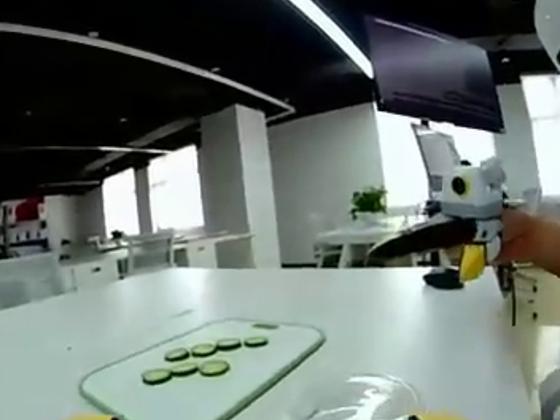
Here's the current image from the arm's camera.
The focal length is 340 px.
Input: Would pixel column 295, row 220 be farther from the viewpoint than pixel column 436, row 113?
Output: yes
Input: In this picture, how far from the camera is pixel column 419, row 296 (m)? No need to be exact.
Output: 0.56
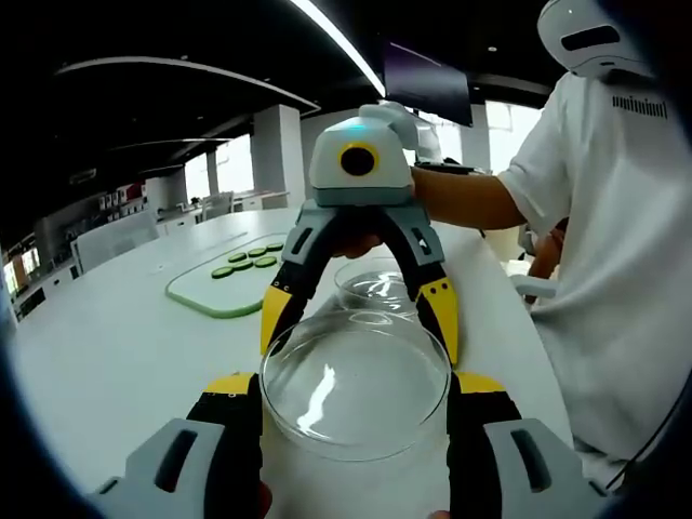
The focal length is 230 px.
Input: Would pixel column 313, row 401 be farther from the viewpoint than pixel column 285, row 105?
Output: no
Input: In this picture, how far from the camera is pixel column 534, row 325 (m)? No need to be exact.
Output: 0.14
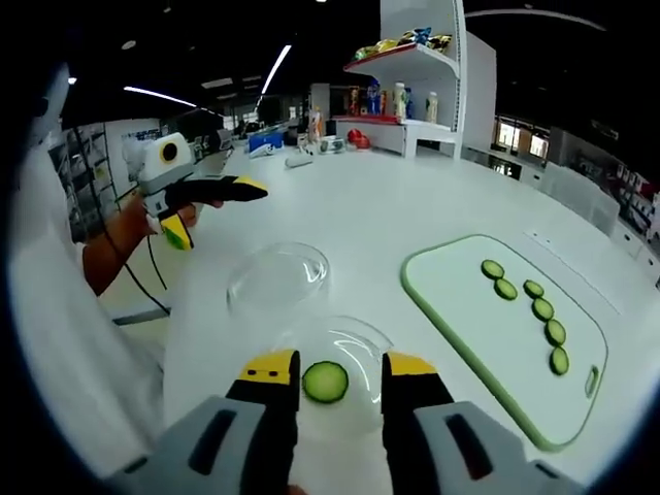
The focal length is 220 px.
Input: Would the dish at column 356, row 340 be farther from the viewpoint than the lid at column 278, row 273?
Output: no
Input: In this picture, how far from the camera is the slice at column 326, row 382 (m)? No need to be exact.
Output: 0.13
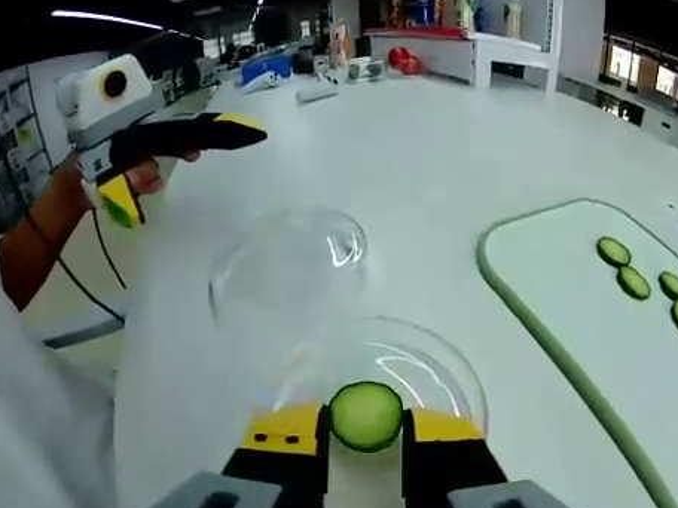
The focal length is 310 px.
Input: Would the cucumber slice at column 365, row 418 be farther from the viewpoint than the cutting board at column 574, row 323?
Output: no
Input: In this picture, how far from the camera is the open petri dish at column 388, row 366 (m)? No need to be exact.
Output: 0.15
